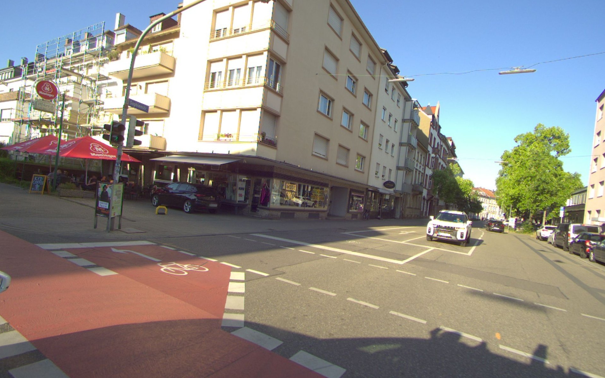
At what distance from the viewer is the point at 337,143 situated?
2335cm

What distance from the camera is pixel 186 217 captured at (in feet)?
46.1

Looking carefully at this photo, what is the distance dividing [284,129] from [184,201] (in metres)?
6.43

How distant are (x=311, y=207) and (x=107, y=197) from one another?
14.2 m

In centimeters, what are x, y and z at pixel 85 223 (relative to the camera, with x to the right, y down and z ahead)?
(-658, 100, 952)

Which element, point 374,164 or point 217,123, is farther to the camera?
point 374,164

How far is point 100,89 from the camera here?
91.3 ft

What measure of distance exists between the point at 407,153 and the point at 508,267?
27600 mm

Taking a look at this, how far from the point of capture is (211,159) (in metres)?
15.9

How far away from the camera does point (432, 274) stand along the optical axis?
7699 mm

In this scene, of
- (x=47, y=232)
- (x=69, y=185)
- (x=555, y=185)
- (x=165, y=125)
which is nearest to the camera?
(x=47, y=232)

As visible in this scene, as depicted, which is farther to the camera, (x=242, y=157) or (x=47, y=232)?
(x=242, y=157)

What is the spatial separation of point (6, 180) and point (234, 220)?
13.5m

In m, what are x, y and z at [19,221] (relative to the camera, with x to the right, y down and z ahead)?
(-7.72, 0.86, 8.58)

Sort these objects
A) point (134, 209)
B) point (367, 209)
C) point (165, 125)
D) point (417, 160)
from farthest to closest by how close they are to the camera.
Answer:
point (417, 160) > point (367, 209) > point (165, 125) > point (134, 209)

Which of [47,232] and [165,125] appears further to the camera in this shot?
[165,125]

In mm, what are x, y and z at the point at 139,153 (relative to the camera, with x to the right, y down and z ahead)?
(-10034, -2099, 19394)

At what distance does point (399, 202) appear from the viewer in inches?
1617

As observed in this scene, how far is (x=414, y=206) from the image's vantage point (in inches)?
1875

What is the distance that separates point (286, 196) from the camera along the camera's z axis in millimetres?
24365

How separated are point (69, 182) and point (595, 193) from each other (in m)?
45.4

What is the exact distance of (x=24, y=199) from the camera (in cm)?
1250

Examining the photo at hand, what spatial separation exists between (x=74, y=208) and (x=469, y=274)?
44.6ft
